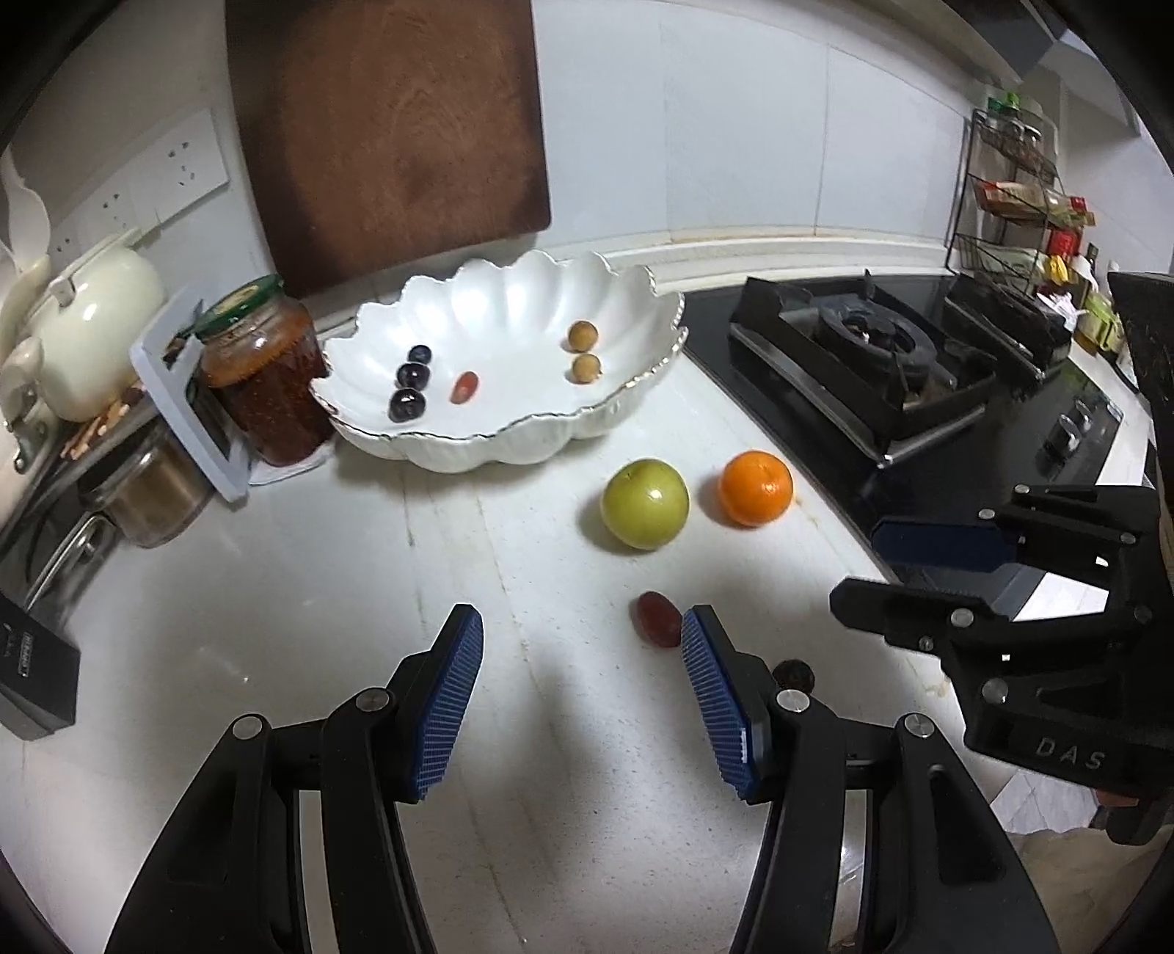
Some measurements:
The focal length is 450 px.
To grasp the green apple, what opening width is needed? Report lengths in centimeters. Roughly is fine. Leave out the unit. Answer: 5
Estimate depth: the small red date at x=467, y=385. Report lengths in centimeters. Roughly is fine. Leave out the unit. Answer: 34
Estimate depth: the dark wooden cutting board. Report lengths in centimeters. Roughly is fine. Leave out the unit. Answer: 28
